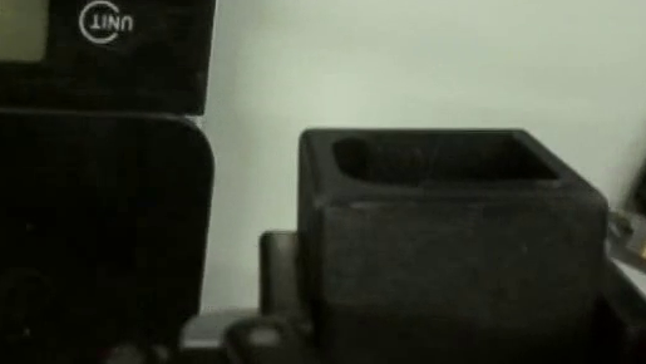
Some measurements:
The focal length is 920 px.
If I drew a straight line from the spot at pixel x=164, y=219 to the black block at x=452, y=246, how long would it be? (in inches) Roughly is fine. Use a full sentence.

The direct distance between the spot at pixel x=164, y=219 and the black block at x=452, y=246 works out to 4 inches.

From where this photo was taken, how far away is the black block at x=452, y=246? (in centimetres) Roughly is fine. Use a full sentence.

In this image, the depth of the black block at x=452, y=246 is roughly 14 centimetres.

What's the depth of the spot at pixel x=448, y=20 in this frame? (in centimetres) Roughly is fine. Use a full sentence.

The spot at pixel x=448, y=20 has a depth from the camera of 29 centimetres.

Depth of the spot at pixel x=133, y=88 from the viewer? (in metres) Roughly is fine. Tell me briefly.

The spot at pixel x=133, y=88 sits 0.23 metres from the camera.

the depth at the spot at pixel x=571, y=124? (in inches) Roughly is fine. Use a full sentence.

The distance from the camera to the spot at pixel x=571, y=124 is 12 inches.

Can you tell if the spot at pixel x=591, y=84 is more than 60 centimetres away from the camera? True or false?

False.

